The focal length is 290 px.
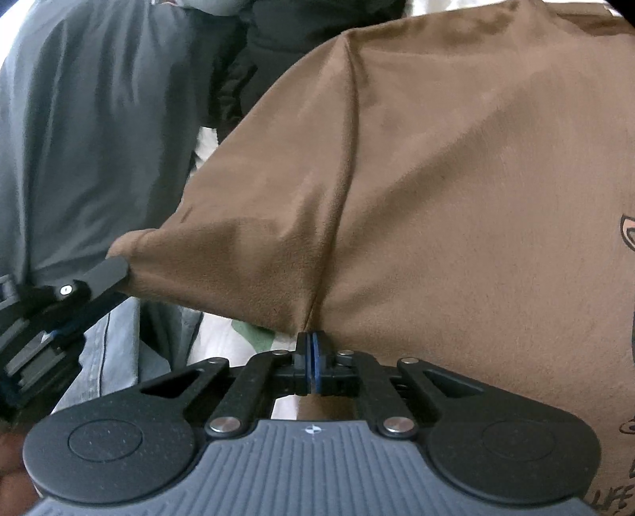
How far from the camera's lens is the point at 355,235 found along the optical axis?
0.167 metres

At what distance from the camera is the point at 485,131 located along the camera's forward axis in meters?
0.135

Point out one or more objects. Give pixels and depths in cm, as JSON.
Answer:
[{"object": "brown T-shirt", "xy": [457, 178], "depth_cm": 14.0}]

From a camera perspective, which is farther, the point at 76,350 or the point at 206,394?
the point at 76,350

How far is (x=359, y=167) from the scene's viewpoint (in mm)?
180

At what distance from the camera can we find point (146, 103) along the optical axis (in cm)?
28.1

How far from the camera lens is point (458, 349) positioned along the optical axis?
11.6 cm

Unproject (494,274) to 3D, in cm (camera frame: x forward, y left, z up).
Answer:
(11.6, -8.3, -0.5)

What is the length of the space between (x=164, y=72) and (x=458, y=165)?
13.76 inches

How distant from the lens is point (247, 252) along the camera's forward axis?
0.524 ft

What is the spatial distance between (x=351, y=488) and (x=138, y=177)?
39.4cm

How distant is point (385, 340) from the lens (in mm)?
139

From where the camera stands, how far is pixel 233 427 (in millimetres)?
54

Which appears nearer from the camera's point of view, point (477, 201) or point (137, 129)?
point (477, 201)

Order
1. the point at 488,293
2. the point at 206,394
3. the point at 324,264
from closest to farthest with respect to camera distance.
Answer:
the point at 206,394 → the point at 488,293 → the point at 324,264

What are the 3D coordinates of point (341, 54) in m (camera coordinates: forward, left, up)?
(0.188, -0.022, 0.167)

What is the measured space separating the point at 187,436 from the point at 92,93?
0.405m

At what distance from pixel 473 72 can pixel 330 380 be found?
0.208 m
